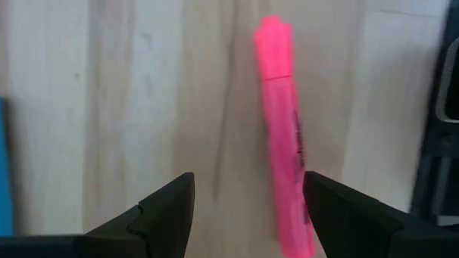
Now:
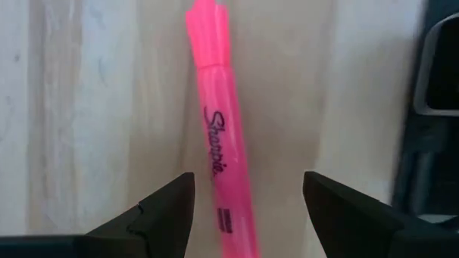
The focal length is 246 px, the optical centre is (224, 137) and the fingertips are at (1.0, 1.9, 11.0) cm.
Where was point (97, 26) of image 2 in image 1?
[146, 47]
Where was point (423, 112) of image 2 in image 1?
[445, 119]
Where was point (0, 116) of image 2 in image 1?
[61, 125]
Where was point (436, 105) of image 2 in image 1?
[456, 115]
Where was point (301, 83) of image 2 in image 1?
[328, 93]
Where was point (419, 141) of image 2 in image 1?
[440, 147]
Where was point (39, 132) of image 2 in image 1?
[94, 137]
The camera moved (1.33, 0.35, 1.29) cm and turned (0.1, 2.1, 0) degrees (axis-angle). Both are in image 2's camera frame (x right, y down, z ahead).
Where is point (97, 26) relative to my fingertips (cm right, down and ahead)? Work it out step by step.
In image 1: (146, 47)
Lens distortion: small
Without the rotation = (146, 47) rotated by (-0.1, -2.1, 0) degrees = (136, 46)
Shift in x = 136 − 97 = 39 px
Pixels from centre = 136 − 224 = -88 px
Depth = (focal length × move right − pixels from centre × move ahead) / shift = (246 × 1.33 − (-88) × 1.29) / 39 = (327.18 − (-113.52)) / 39 = 440.7 / 39 = 11.3 cm
Right of the camera = (x − centre x) × depth / focal length = (97 − 224) × 11.3 / 246 = -5.8 cm
Down from the camera = (y − centre y) × depth / focal length = (26 − 137) × 11.3 / 246 = -5.1 cm
Offset = (right, down, depth) − fingertips = (-5.8, -5.1, 11.3) − (1.0, 1.9, 11.0) = (-6.8, -7.0, 0.3) cm
Between the fingers? no
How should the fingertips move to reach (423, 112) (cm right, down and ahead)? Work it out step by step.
In image 1: (445, 119)
Lens distortion: small
Without the rotation = (445, 119) rotated by (-0.1, -2.1, 0) degrees = (429, 120)
Shift in y = 120 − 112 = 8 px, too small to triangulate
Depth ≈ 12.1 cm
Right of the camera = (x − centre x) × depth / focal length = (423 − 224) × 12.1 / 246 = 9.8 cm
Down from the camera = (y − centre y) × depth / focal length = (112 − 137) × 12.1 / 246 = -1.2 cm
Offset = (right, down, depth) − fingertips = (9.8, -1.2, 12.1) − (1.0, 1.9, 11.0) = (8.8, -3.1, 1.1) cm
Between the fingers? no
